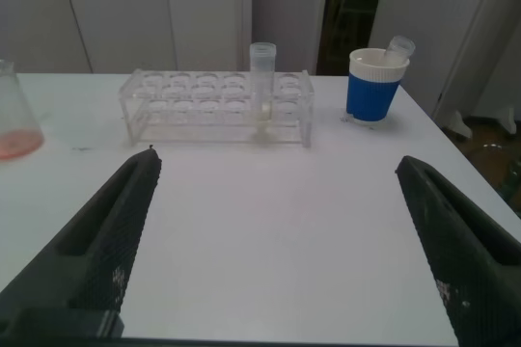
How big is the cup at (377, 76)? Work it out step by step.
Real size ~ 10.4 cm
Opposite edges: (375, 122), (379, 49)
Apparent size = sqrt((379 - 375)**2 + (122 - 49)**2) = 73 px
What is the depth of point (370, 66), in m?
0.399
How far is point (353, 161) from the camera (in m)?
0.390
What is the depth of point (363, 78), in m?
0.414
